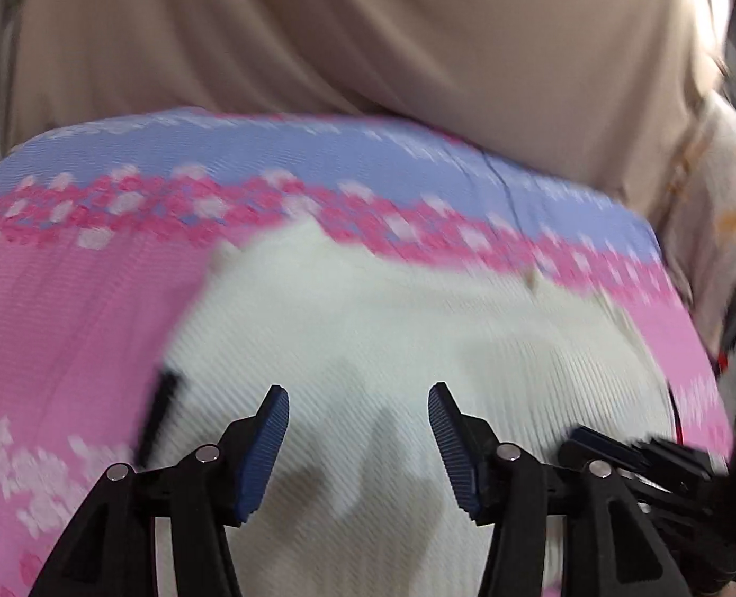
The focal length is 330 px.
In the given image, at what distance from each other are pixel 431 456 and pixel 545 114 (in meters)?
0.556

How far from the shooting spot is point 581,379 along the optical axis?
8.58 inches

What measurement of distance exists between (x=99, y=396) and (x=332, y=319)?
6.12 inches

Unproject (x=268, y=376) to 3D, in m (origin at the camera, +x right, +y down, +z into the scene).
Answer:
(-0.053, 0.042, 0.164)

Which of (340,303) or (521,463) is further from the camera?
(340,303)

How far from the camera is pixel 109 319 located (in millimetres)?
164

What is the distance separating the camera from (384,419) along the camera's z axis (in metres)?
0.172

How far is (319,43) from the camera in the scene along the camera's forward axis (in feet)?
1.206

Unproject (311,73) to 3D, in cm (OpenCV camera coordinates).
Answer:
(-8.5, -35.5, 41.5)

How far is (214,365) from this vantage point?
15.5 centimetres

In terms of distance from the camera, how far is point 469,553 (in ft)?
0.422

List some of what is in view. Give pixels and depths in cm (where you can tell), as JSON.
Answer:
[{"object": "patterned light cloth", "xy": [712, 199]}, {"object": "beige curtain", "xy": [358, 41], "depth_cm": 35.8}, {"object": "white ribbed knit garment", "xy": [373, 342], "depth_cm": 20.2}]

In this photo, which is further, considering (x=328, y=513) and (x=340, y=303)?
(x=340, y=303)

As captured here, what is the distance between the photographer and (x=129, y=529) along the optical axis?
0.042 metres

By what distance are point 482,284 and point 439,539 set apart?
0.674ft

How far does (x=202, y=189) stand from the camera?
27.2 centimetres

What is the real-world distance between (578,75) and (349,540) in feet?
2.137
